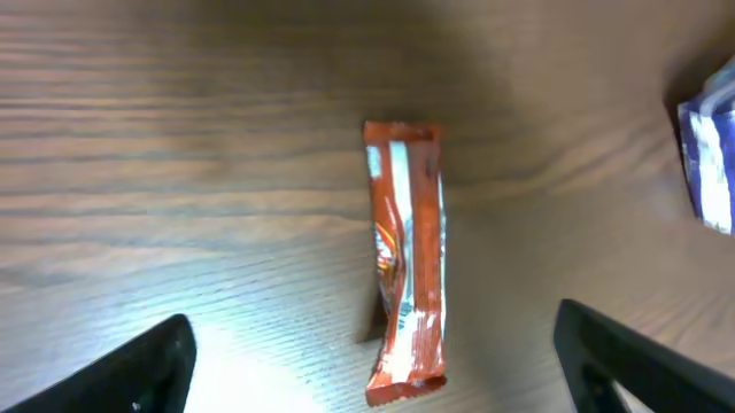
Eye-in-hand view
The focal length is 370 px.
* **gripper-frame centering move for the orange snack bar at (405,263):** Right by 2.4 centimeters / down by 5.2 centimeters.
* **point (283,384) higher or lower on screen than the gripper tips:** Lower.
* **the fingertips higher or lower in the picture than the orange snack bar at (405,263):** Lower.
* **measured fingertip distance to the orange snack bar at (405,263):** 12.9 centimeters.
